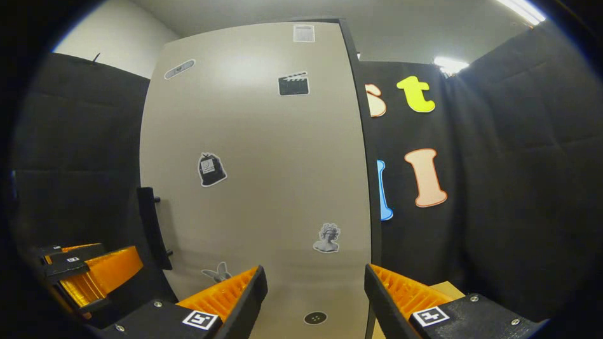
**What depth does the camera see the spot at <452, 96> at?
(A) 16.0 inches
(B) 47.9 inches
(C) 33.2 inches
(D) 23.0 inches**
(C)

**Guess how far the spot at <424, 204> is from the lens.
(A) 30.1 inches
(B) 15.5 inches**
(A)

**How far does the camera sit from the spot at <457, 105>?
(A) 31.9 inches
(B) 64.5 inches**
(A)

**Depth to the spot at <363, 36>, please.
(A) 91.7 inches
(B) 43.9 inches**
(B)

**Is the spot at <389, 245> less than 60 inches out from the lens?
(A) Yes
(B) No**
(A)

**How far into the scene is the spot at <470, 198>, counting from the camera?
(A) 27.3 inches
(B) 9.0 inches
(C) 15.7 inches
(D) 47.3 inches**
(A)

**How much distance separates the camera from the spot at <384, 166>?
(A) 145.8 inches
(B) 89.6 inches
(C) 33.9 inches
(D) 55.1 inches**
(C)

